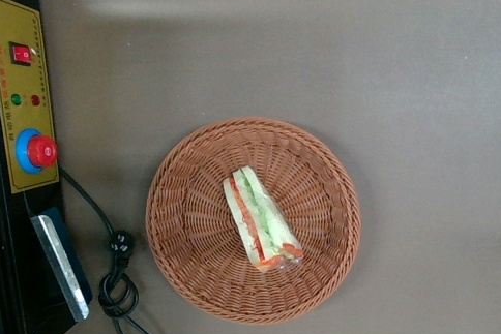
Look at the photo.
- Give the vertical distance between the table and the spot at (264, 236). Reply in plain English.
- Its height is 4in.
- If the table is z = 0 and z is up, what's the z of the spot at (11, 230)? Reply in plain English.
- Its height is 5in.
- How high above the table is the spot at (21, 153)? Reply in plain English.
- It's 4in up.
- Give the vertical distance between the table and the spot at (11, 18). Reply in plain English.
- Its height is 3in.
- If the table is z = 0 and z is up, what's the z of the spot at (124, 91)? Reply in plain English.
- It's 0in up.
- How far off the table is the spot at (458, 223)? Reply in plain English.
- Its height is 0in.
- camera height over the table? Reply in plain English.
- It's 23in up.
